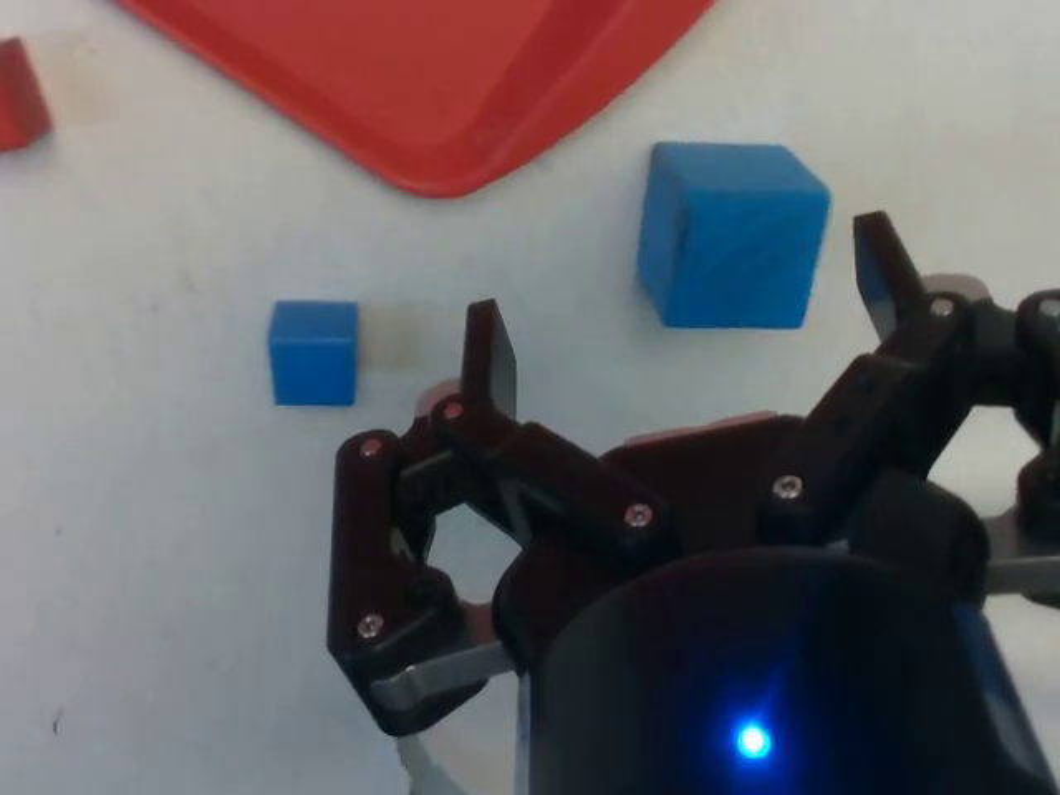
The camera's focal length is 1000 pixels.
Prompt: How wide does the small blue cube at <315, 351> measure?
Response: about 0.031 m

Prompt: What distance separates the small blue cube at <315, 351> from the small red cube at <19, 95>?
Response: about 0.119 m

